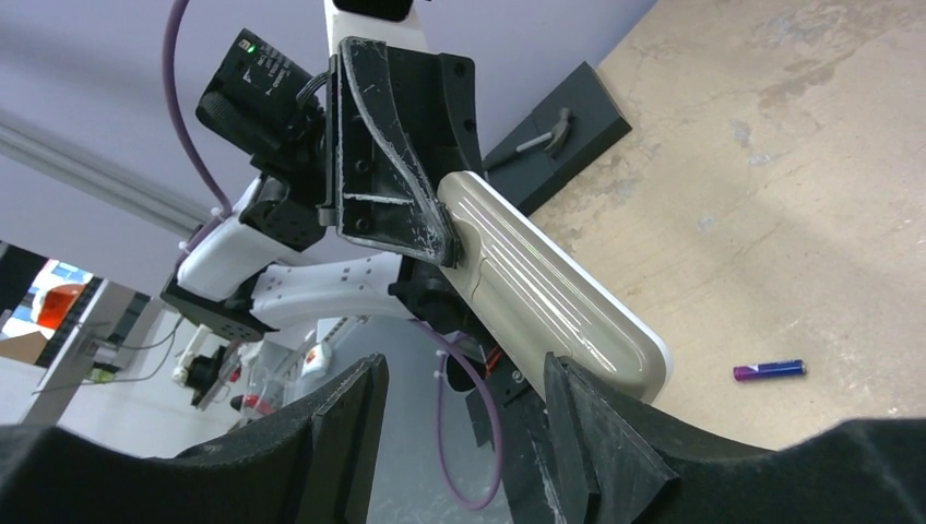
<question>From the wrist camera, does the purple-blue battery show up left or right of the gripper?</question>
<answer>right</answer>
